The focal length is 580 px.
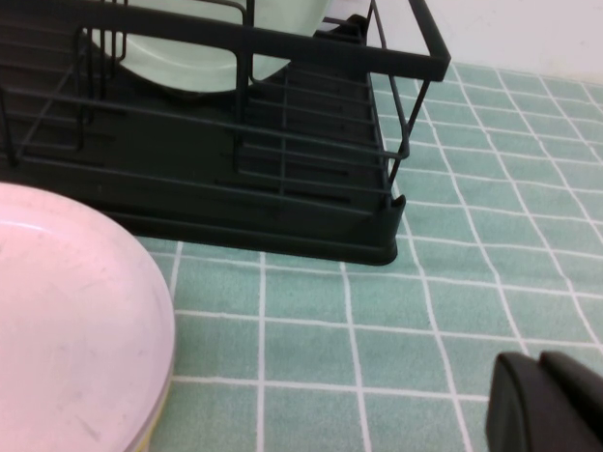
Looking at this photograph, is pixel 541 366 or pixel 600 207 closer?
pixel 541 366

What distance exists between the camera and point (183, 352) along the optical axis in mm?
274

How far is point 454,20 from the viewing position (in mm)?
533

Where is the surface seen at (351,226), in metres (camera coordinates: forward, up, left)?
(0.344, 0.000, -0.029)

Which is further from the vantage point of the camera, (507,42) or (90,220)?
(507,42)

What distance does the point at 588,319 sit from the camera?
336 mm

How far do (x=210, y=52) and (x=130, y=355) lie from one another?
0.25m

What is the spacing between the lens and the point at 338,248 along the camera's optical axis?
335mm

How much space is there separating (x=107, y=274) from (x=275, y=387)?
99 mm

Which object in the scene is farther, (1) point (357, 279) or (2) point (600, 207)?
(2) point (600, 207)

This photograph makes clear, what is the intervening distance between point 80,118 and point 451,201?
0.24 m

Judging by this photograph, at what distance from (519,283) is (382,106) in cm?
18.7

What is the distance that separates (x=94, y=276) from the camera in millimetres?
286

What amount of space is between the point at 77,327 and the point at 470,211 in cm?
25.3

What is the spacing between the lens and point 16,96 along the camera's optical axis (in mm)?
386

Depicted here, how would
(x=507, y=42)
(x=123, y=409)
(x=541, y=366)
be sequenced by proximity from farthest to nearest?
(x=507, y=42) → (x=123, y=409) → (x=541, y=366)

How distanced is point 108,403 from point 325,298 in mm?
121

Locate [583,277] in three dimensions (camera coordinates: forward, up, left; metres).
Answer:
(0.362, -0.032, -0.172)

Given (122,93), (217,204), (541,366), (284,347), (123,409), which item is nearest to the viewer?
(541,366)

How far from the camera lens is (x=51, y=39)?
0.45 m

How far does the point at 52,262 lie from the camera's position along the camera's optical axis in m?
0.29

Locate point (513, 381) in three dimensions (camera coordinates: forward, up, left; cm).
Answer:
(10.0, -2.7, -3.6)

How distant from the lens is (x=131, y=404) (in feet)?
0.78
